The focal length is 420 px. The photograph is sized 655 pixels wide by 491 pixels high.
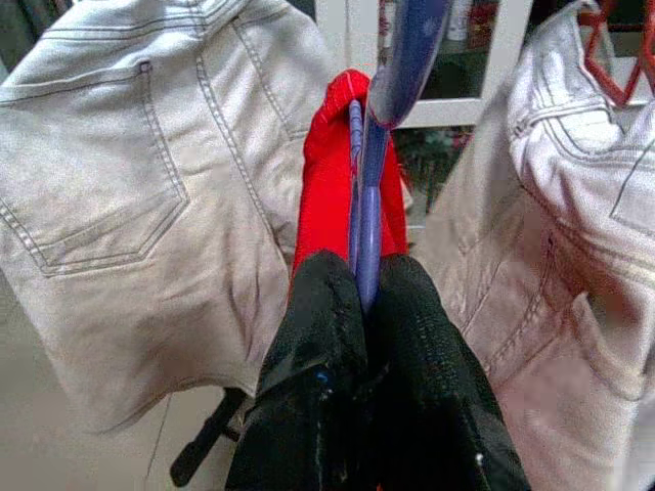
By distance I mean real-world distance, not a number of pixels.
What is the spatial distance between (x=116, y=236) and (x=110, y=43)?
15.8 centimetres

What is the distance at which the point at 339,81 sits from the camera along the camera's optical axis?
16.7 centimetres

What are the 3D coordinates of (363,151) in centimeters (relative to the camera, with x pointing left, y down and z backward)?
(-0.7, -1.7, -8.0)

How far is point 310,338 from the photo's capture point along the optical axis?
62 millimetres

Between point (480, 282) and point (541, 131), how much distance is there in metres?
0.15

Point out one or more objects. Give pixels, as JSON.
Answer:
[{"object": "purple plastic hanger", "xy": [365, 195]}]

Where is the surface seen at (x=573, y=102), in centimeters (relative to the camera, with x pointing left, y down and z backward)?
(-15.2, -8.5, -25.5)

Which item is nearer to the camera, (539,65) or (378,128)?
(378,128)

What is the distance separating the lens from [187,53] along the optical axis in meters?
0.37

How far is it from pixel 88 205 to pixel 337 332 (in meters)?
0.35

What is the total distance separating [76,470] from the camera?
85.8cm

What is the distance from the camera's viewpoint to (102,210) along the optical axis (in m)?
0.36

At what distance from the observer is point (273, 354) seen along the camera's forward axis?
64 mm

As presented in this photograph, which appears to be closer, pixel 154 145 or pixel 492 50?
pixel 154 145

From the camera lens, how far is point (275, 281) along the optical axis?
1.590ft

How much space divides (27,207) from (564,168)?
37.8cm

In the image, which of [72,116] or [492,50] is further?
[492,50]

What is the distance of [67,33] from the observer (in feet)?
1.02
